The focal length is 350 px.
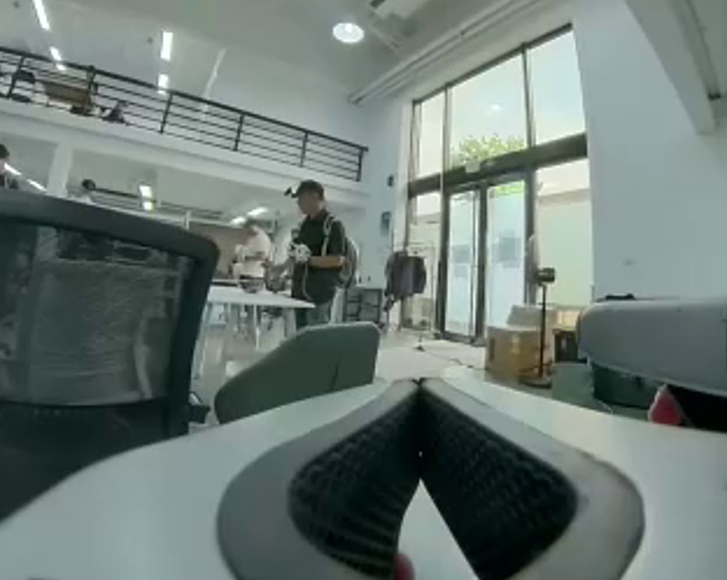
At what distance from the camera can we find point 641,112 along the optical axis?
8.250ft

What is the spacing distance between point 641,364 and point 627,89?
13.453ft

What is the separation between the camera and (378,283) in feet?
17.556

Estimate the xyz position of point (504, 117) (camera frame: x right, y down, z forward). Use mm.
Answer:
(1850, -2242, 4003)

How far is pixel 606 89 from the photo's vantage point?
2761 mm

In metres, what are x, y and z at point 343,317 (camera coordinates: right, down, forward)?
(-0.306, 0.434, 5.504)

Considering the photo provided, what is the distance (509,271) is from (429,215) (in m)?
1.539

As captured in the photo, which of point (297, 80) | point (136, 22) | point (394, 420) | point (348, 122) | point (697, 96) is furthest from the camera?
point (348, 122)

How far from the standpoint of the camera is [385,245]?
526.9cm

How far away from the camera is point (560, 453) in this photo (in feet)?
0.224

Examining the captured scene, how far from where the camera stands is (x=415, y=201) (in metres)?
5.242

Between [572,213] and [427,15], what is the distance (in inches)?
137.13

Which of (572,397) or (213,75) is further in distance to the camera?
(213,75)

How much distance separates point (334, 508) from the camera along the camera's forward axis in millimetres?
79

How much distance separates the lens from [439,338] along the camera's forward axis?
470.6 centimetres

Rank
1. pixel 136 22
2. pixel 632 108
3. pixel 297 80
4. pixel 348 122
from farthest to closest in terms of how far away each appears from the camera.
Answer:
pixel 348 122 → pixel 297 80 → pixel 136 22 → pixel 632 108

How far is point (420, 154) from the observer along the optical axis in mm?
5196

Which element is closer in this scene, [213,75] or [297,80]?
[213,75]

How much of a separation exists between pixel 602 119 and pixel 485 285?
2.401 metres

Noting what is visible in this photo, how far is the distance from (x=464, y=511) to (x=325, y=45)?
6149mm

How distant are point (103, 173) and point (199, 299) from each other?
15.697 ft

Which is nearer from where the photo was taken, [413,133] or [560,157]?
[560,157]

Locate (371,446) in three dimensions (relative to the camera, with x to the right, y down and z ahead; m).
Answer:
(0.002, 0.040, 0.089)
